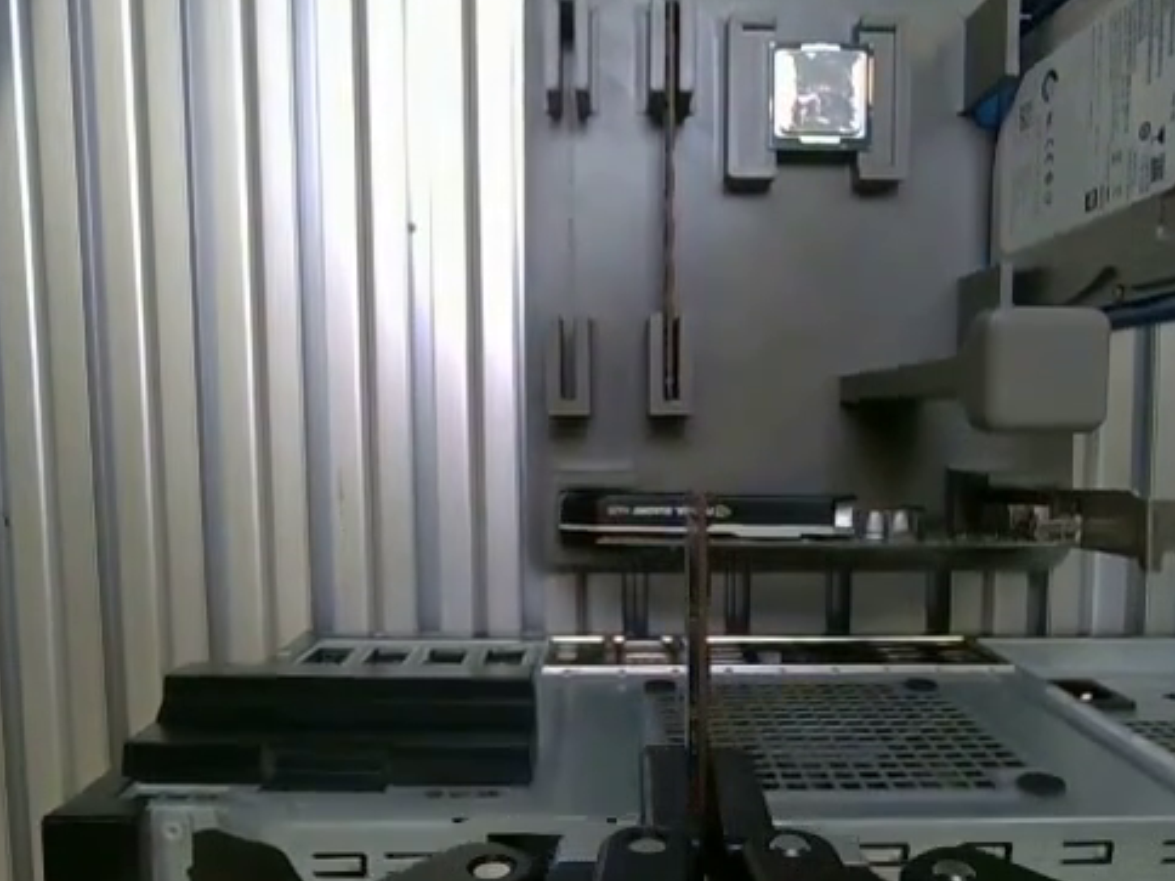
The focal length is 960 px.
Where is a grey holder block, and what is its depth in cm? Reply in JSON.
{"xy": [1028, 370], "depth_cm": 22.0}
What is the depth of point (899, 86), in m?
0.335
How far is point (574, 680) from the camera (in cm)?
30.2
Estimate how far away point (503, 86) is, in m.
0.348
